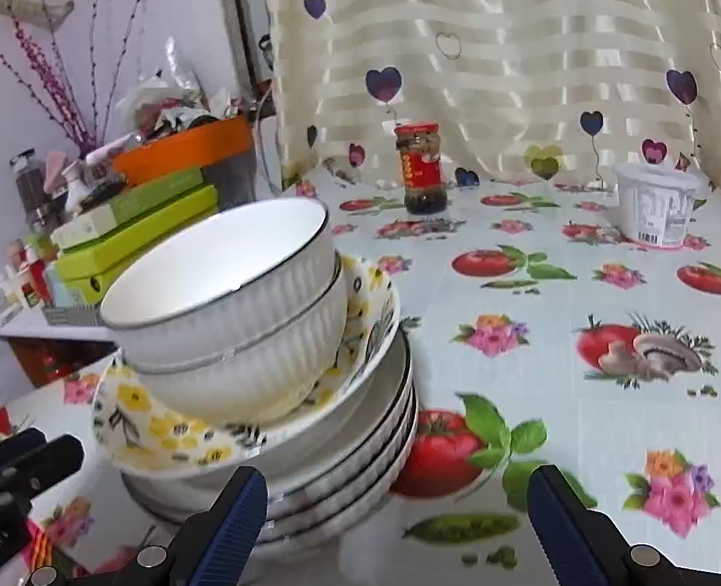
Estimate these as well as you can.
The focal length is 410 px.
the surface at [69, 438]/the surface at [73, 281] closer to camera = surface at [69, 438]
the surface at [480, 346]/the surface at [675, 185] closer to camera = surface at [480, 346]
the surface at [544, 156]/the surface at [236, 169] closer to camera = surface at [544, 156]
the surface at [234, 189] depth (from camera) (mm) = 839
